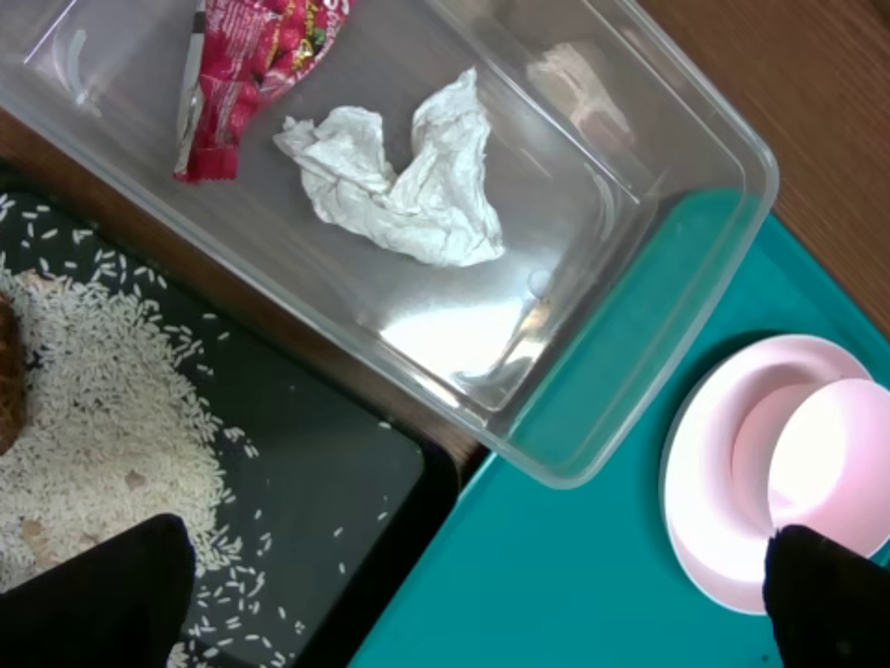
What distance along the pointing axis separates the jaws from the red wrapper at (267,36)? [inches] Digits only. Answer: 9.4
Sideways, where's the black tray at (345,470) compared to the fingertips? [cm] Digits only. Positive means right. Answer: -7.5
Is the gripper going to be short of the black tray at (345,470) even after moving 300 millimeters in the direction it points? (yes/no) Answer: No.
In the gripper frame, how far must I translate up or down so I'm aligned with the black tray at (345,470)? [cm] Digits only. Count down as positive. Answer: 13.8
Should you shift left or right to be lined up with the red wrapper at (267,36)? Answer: left
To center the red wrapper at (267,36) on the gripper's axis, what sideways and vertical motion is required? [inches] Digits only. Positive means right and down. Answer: -3.9, -3.0
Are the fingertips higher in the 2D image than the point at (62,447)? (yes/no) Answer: No.
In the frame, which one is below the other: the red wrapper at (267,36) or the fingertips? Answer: The fingertips.
